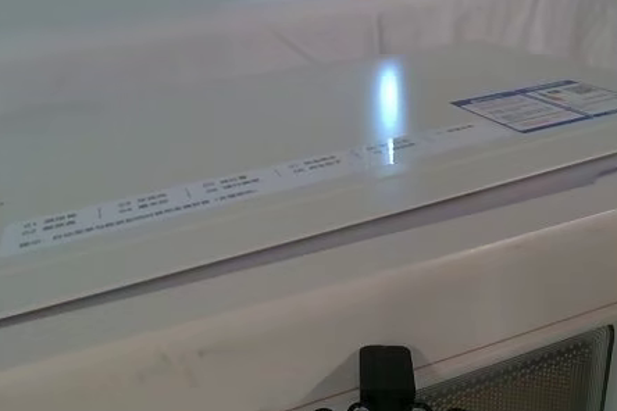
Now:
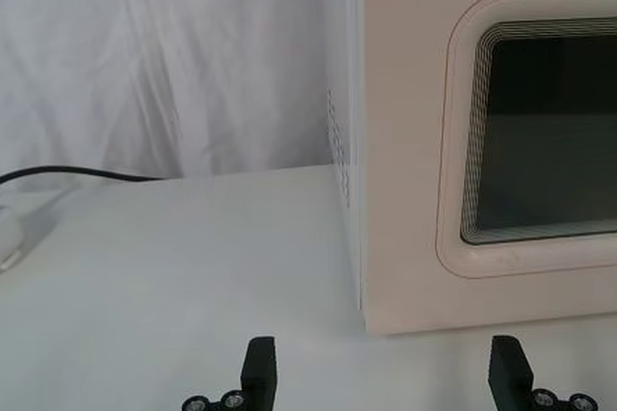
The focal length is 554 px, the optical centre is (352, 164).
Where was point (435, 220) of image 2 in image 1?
out of view
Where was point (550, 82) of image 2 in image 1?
out of view
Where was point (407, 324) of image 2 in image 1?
out of view
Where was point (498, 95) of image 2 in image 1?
out of view
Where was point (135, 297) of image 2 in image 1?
out of view
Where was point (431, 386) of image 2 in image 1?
out of view
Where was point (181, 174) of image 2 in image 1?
out of view
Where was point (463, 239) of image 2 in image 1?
out of view
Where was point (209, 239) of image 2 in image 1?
out of view
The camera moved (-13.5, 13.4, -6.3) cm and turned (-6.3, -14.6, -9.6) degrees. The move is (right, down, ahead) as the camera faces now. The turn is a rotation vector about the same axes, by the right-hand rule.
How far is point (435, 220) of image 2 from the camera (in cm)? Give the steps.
In image 1: out of view, so can't triangulate
Estimated depth ≈ 29.3 cm
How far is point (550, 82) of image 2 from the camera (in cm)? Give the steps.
In image 1: out of view, so can't triangulate
Estimated depth ≈ 26.7 cm
